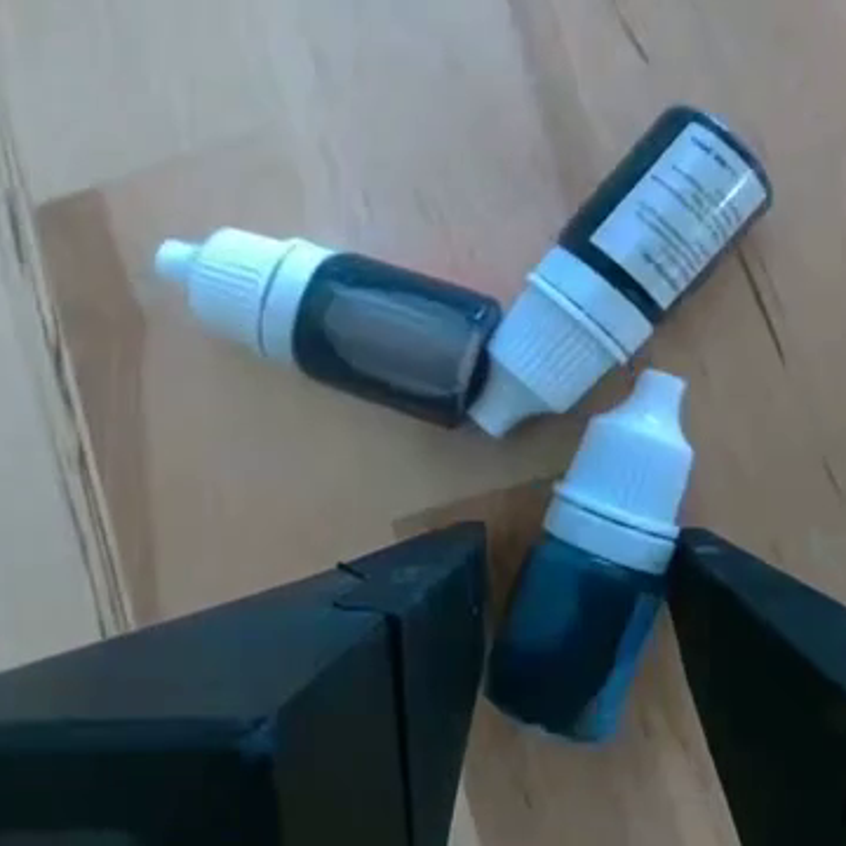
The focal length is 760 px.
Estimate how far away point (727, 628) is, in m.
0.08
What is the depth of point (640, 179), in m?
0.09
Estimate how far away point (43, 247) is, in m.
0.12
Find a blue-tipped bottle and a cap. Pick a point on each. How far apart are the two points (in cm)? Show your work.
Blue-tipped bottle: pixel (588, 588), depth ≈ 9.7 cm
Cap: pixel (621, 492), depth ≈ 9.8 cm
Gap in the image plane ≈ 1.3 cm
Depth gap = 9.8 - 9.7 = 0.1 cm
Total distance = √(gap in the image plane² + depth gap²) = √(1.3² + 0.1²) = 1.3 cm
